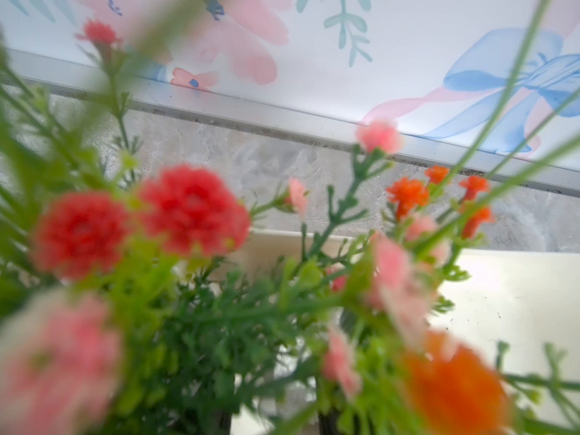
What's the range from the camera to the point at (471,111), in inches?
8.9 inches or so.
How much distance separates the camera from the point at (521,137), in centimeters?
About 25.6 centimeters from the camera.
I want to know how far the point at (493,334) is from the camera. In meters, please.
0.220 meters from the camera.
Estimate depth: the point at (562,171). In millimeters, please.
About 278 millimeters.
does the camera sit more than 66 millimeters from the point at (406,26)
Yep
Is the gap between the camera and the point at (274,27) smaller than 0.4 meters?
Yep
